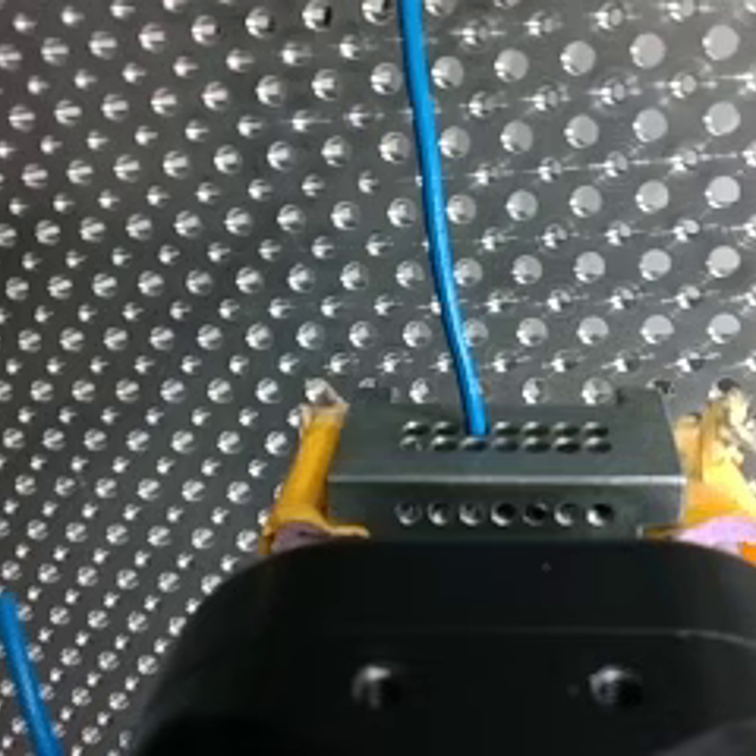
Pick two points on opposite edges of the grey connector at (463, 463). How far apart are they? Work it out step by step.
Physical span ≈ 4.4 cm
Edges: (332, 463), (678, 463)
Span in the image = 678 - 332 = 346 px
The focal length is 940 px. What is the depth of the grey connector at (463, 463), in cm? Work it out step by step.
Distance = focal length * physical span / span in the image = 940 * 4.4 / 346 = 12.0 cm
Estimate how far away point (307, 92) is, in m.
0.297
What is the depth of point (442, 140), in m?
0.290
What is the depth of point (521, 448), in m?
0.121
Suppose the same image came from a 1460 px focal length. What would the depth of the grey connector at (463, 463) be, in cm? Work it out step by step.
Distance = focal length * physical span / span in the image = 1460 * 4.4 / 346 = 18.6 cm
